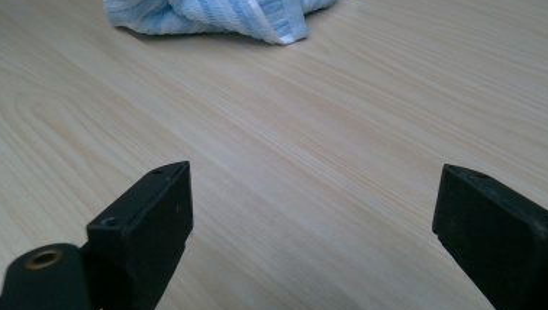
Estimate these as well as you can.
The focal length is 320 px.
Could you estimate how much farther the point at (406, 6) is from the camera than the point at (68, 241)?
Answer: 16.9 centimetres
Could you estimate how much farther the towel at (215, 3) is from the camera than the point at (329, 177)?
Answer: 4.9 centimetres
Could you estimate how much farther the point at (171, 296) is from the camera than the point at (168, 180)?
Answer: 3.8 centimetres
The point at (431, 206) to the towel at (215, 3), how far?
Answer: 18.5 centimetres
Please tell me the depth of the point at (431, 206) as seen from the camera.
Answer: 15.8 centimetres
